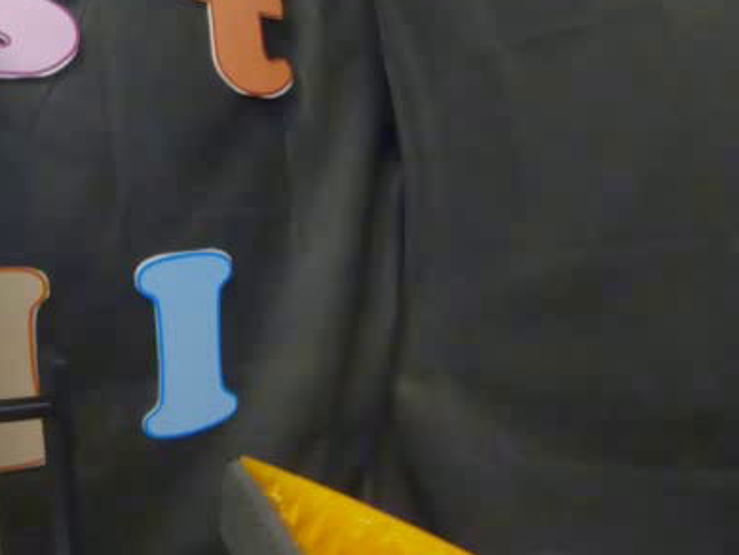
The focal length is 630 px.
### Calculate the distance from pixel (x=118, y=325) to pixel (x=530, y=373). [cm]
About 61.3 cm, straight-line.

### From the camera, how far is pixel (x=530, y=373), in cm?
About 90.1 cm from the camera.

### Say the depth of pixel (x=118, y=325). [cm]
It's roughly 77.9 cm from the lens.

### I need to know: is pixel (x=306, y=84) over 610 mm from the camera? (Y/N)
Y

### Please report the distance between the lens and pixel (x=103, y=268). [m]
0.758 m or so.

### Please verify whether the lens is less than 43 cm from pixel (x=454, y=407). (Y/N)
N

